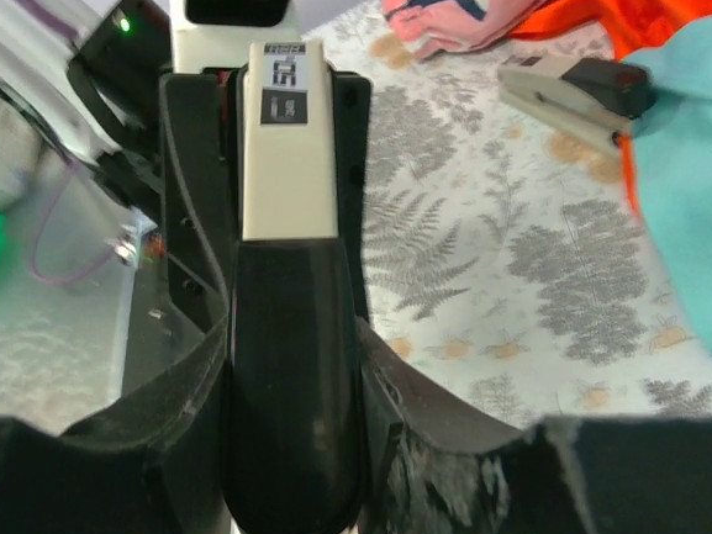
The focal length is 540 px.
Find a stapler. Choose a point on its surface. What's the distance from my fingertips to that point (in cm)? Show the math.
Where the fingertips would meet: pixel (294, 327), depth ≈ 14.9 cm
Stapler: pixel (587, 95), depth ≈ 39.5 cm
Forward = object depth - fingertip depth = 39.5 - 14.9 = 24.6 cm
Right of the fingertips ≈ 21.8 cm
Down from the fingertips ≈ -14.2 cm
Distance = √(forward² + right² + down²) = √(24.6² + 21.8² + (-14.2)²) = 35.8 cm
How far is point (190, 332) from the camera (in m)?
0.525
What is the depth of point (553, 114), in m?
0.448
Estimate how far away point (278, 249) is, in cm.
12.2
